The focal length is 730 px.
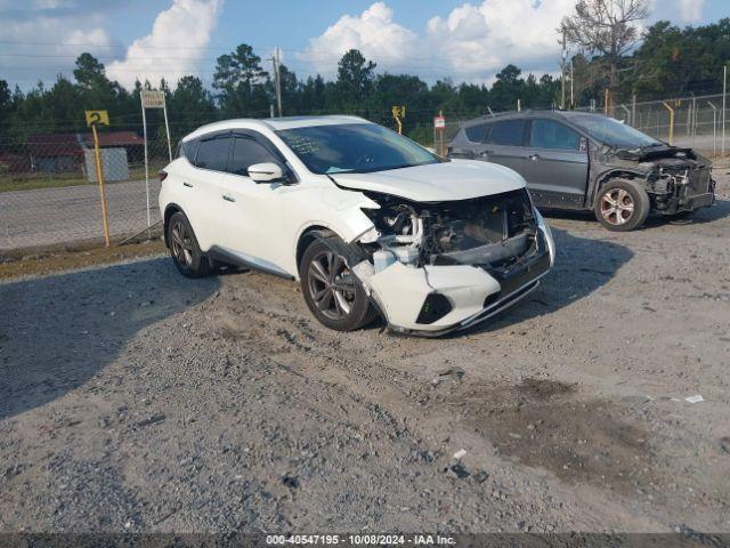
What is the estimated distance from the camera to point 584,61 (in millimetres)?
51031

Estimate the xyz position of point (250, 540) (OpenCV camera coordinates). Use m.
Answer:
(-0.51, 1.18, 3.21)

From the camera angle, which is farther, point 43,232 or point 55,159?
point 55,159

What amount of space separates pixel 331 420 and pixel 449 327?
1447mm

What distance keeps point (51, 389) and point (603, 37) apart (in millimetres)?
50799

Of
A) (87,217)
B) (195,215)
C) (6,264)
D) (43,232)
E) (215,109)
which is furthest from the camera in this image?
(215,109)

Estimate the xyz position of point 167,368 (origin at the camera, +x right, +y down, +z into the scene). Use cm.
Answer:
(-150, 71, 551)

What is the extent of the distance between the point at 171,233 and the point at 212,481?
5.40 m

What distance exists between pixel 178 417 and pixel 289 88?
62.3 m

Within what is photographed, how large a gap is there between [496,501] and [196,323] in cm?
395

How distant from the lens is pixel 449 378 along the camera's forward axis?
494cm

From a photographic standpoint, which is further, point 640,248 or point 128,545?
point 640,248

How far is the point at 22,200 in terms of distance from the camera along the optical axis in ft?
78.9

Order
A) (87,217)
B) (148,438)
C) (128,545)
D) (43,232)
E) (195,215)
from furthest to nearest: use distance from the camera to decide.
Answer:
(87,217)
(43,232)
(195,215)
(148,438)
(128,545)

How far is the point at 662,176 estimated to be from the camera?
9.92 m

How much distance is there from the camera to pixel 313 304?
6.22 m

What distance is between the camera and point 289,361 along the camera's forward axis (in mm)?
5523

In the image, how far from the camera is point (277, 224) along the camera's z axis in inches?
257

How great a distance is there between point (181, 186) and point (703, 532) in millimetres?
6562

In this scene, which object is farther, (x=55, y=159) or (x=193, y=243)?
(x=55, y=159)

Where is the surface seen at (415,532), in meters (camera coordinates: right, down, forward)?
(0.22, 1.14, 3.20)

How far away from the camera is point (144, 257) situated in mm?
10102

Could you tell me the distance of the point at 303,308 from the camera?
6.92 metres
